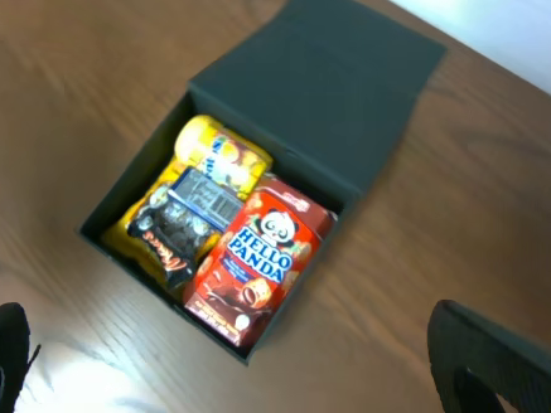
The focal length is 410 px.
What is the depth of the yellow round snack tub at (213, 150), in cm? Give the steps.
True span ≈ 5.2 cm
Edge pixels: (207, 177), (235, 133)
Span in pixels = √((235 - 207)² + (177 - 133)²) = 52 px
Depth = focal length · true span / span in pixels = 410 · 5.2 / 52 = 41.0 cm
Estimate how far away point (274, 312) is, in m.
0.361
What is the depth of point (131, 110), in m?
0.501
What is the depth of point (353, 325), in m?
0.416
